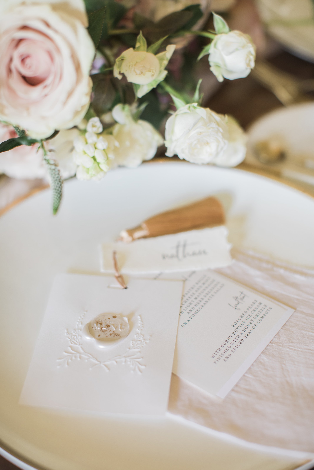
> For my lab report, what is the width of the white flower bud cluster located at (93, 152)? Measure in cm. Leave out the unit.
3
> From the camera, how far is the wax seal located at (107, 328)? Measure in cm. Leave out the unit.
31
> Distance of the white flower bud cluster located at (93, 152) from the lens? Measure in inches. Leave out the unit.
13
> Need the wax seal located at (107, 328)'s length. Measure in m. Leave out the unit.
0.03
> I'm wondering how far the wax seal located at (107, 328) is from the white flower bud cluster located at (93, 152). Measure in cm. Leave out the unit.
12
